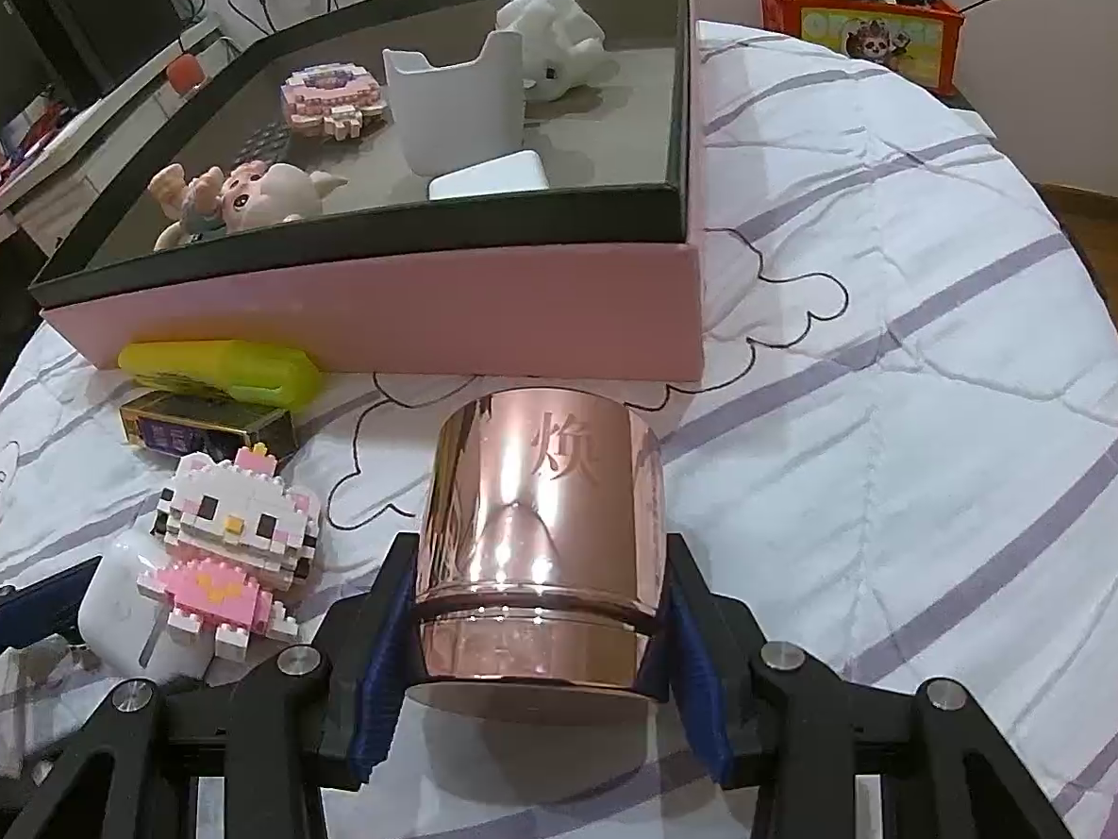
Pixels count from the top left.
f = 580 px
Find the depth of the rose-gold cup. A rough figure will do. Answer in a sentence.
The camera's distance to the rose-gold cup comes out to 4 in.
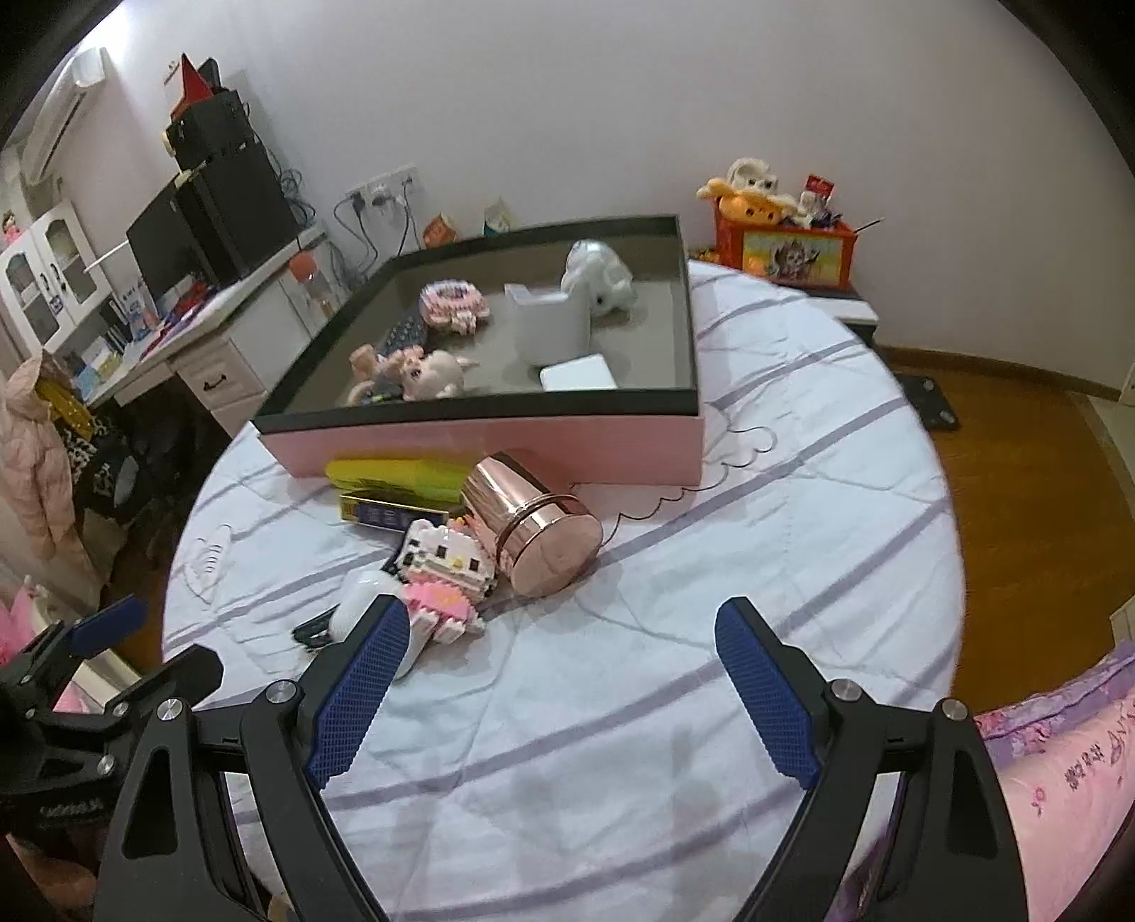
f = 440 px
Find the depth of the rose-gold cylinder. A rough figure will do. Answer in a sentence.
The camera's distance to the rose-gold cylinder comes out to 7 in.
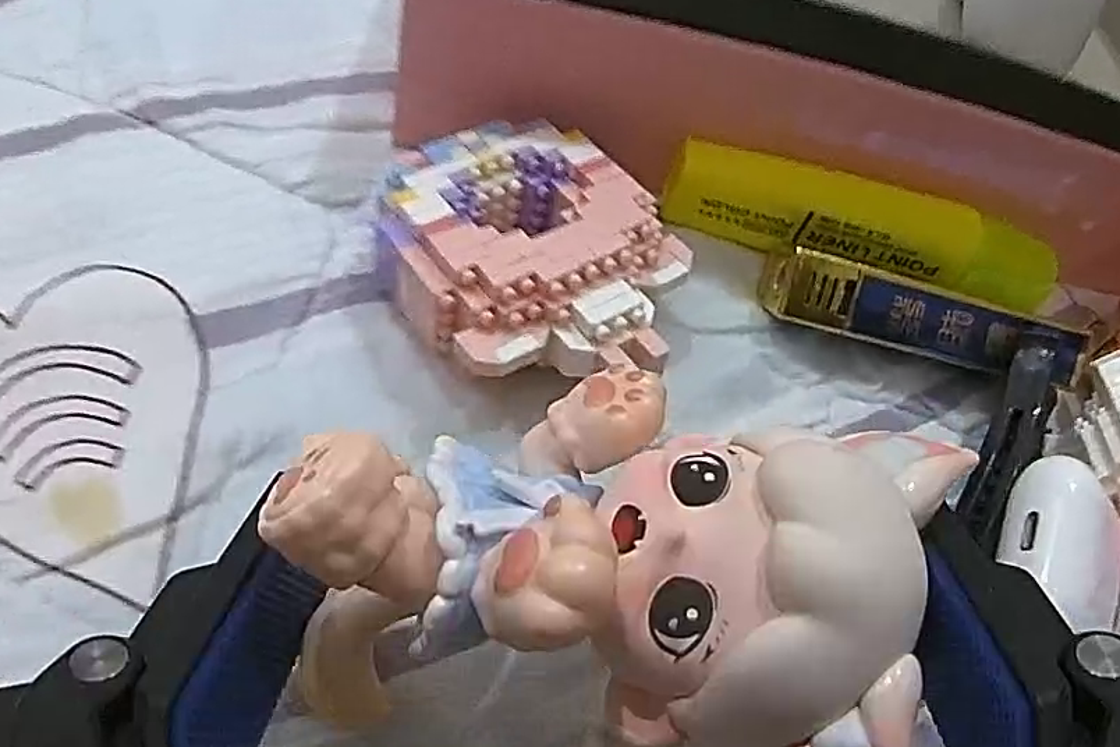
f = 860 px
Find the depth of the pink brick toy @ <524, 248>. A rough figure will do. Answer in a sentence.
The camera's distance to the pink brick toy @ <524, 248> comes out to 6 in.
